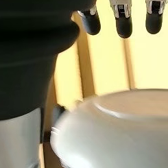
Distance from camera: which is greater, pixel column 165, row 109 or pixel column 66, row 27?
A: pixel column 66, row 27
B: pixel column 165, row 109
B

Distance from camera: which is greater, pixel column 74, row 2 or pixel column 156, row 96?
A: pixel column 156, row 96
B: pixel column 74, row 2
A

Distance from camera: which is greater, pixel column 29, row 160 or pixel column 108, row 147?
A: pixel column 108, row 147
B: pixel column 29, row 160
A

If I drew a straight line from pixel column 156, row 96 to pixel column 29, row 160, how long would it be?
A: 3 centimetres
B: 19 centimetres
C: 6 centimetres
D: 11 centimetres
D

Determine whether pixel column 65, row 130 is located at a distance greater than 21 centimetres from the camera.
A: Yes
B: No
B

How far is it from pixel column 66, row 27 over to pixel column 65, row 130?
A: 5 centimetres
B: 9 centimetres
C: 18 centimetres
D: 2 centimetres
B

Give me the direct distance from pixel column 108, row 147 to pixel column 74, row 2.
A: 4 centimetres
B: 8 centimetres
B

